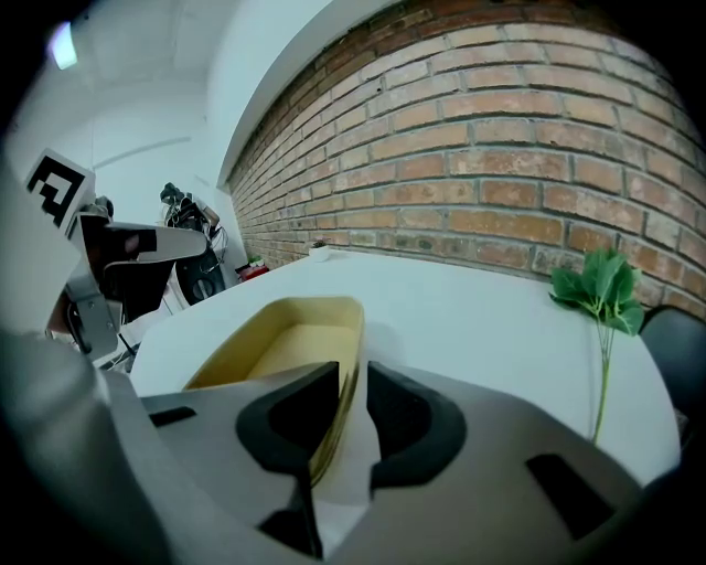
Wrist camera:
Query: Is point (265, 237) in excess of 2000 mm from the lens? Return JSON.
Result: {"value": false}
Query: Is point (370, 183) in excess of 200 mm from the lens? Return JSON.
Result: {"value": true}
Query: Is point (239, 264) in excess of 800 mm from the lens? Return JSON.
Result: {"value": true}
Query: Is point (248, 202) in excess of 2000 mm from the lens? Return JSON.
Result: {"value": false}
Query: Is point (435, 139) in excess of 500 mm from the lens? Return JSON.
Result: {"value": false}
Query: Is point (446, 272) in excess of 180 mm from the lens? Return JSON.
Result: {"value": true}
